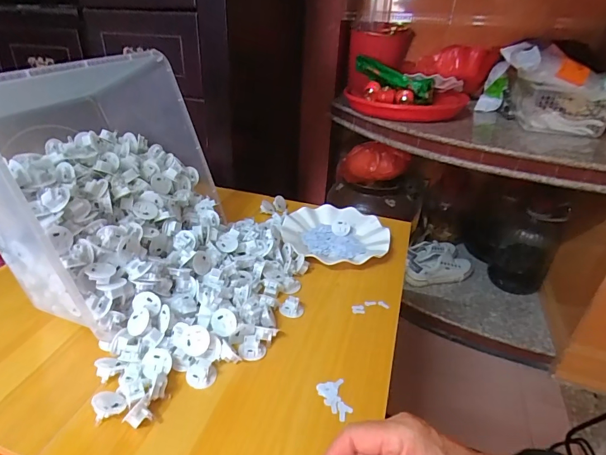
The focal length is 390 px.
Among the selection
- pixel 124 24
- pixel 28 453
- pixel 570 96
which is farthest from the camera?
pixel 570 96

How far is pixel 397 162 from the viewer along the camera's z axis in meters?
1.219

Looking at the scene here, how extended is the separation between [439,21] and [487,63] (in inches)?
11.44

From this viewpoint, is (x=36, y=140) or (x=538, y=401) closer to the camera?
(x=36, y=140)

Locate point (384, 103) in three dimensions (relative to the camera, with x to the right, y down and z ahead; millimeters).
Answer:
(220, -340, 1069)

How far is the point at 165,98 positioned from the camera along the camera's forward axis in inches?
22.91

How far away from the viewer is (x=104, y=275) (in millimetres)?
432

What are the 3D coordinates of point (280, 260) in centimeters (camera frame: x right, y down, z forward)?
(-3.7, 5.2, 60.3)

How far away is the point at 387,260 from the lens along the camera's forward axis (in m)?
0.644

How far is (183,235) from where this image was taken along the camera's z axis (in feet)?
1.751

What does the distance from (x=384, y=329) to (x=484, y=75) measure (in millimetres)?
1009

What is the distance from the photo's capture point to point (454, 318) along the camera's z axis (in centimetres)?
118.0

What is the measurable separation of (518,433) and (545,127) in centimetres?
76.8

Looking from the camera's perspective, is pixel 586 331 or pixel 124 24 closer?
pixel 124 24

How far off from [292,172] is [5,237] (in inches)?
53.35

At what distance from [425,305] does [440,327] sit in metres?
0.078

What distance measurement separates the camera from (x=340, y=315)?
0.531 metres

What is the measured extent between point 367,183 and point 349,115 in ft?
0.726

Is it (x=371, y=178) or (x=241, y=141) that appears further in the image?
(x=241, y=141)

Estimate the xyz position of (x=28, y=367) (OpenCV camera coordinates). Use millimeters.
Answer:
(-319, 162, 430)

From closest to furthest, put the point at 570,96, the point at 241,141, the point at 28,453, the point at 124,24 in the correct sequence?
the point at 28,453 → the point at 124,24 → the point at 570,96 → the point at 241,141

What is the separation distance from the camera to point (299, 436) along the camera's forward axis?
378 mm

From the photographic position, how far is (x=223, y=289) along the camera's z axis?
511mm
